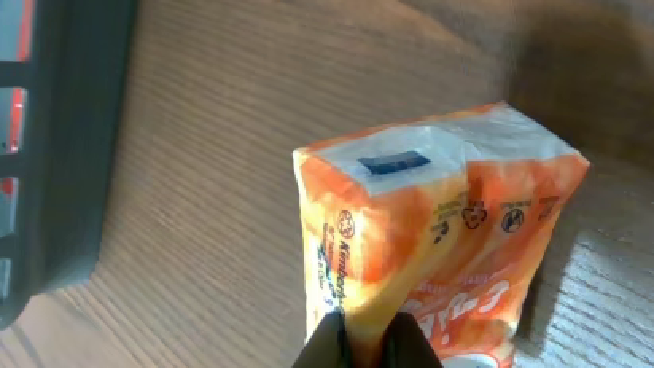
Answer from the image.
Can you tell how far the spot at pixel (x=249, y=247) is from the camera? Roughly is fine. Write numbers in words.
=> Two hundred millimetres.
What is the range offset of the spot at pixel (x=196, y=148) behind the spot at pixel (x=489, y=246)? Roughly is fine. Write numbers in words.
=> One hundred fourteen millimetres.
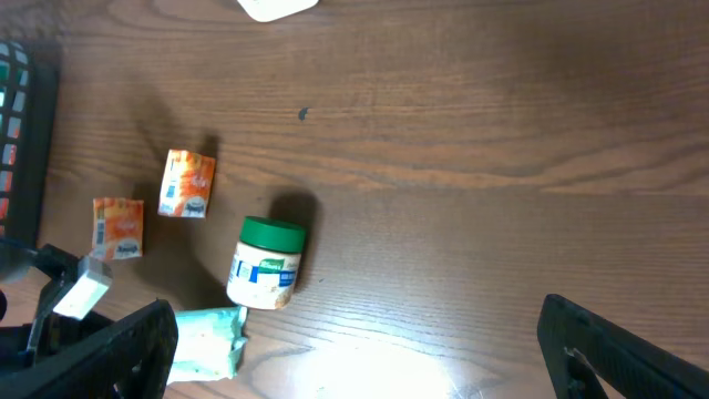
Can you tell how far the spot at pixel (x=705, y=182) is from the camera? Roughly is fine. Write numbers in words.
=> Three hundred six millimetres.
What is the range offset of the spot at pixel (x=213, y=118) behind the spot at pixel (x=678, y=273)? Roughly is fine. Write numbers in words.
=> One hundred forty-five millimetres.
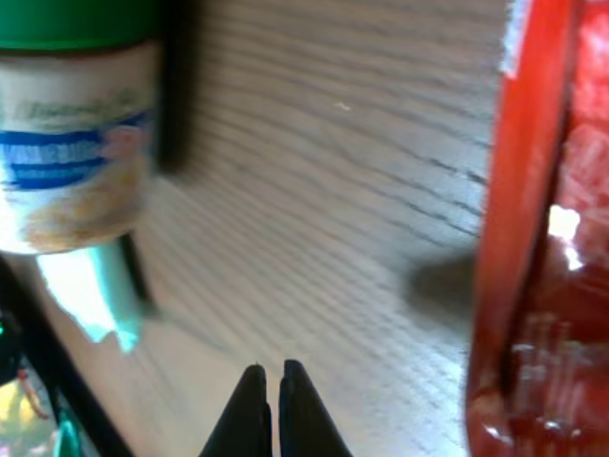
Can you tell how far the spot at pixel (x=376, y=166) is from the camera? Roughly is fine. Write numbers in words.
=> Ninety-seven millimetres.
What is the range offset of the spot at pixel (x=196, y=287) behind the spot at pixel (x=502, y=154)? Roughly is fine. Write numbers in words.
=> Ninety-eight millimetres.
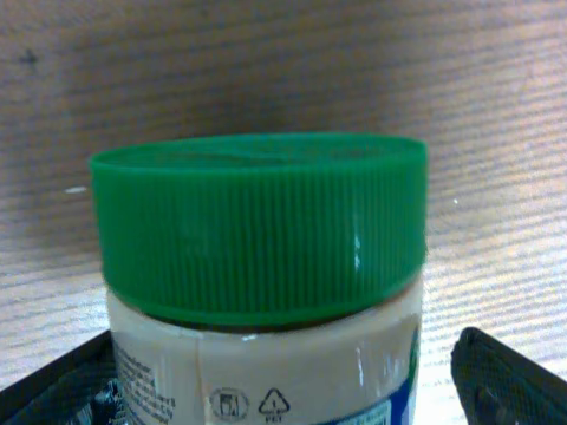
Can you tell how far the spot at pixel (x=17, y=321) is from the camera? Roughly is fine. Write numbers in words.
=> One hundred eighteen millimetres.
